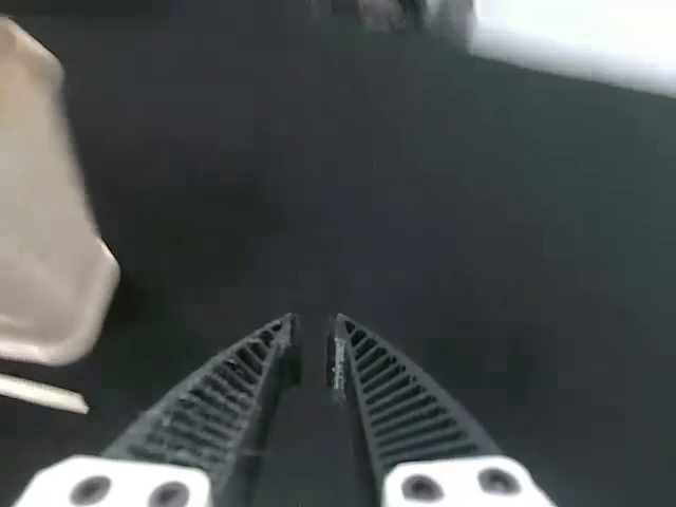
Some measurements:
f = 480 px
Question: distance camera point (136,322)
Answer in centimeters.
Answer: around 25.6 centimeters

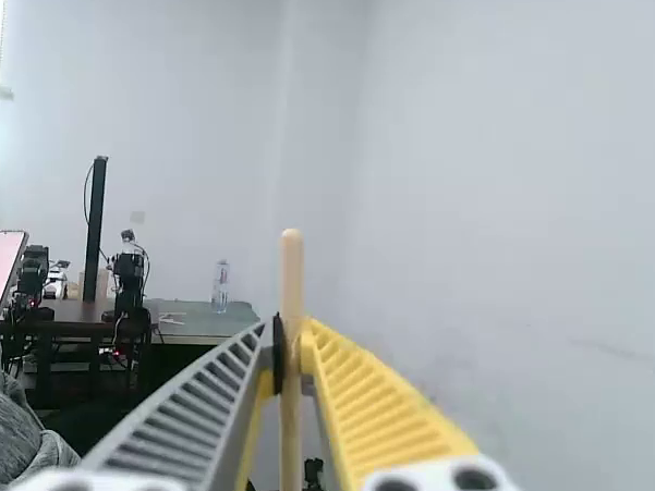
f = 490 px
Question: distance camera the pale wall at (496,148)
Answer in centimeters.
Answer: around 100.1 centimeters

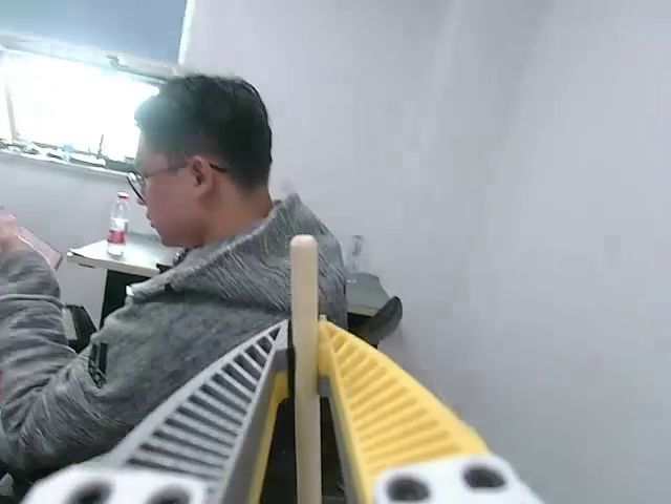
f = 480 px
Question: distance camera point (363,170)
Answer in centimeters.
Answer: around 176.6 centimeters

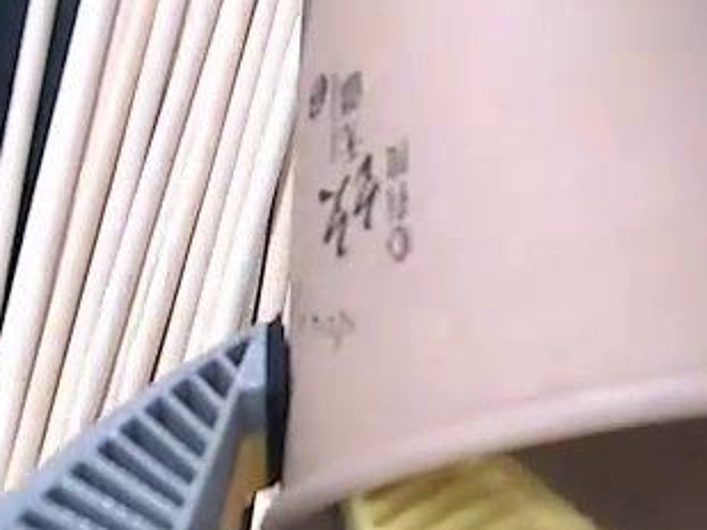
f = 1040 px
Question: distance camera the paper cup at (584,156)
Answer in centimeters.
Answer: around 10.1 centimeters

